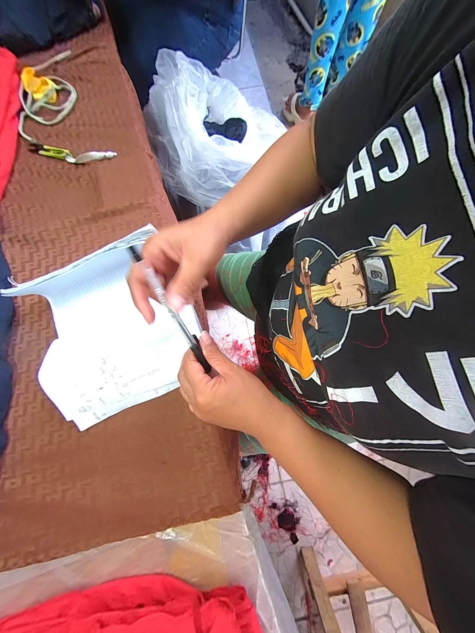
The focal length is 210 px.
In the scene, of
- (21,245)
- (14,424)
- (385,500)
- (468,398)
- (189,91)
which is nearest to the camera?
(468,398)

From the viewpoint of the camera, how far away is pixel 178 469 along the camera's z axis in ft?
0.919

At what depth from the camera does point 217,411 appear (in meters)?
0.200

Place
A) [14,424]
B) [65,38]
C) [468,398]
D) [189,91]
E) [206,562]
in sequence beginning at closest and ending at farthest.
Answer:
[468,398], [206,562], [14,424], [189,91], [65,38]

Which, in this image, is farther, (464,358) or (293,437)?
(293,437)

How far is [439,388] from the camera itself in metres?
0.122

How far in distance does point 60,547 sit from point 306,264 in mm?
452

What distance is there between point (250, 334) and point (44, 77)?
0.946 meters

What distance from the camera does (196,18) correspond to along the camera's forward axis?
659 mm

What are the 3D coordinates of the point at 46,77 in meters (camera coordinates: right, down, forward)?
(-0.415, -0.518, 0.454)

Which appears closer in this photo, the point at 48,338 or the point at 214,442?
the point at 214,442

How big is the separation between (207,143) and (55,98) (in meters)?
0.354

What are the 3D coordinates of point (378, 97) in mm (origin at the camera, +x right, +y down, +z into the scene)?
(103, -160, 153)

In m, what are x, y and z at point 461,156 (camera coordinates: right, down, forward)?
(0.125, -0.089, 0.117)

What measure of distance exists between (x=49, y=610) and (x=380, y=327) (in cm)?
48.5

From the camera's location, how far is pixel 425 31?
120 mm

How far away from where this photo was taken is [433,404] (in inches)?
4.82

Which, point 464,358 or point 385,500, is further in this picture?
point 385,500

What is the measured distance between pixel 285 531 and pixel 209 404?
99.6 centimetres

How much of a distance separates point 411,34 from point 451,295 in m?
0.159

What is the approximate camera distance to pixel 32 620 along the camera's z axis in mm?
245

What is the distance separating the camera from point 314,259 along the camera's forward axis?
0.640 feet

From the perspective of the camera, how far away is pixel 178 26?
2.180ft
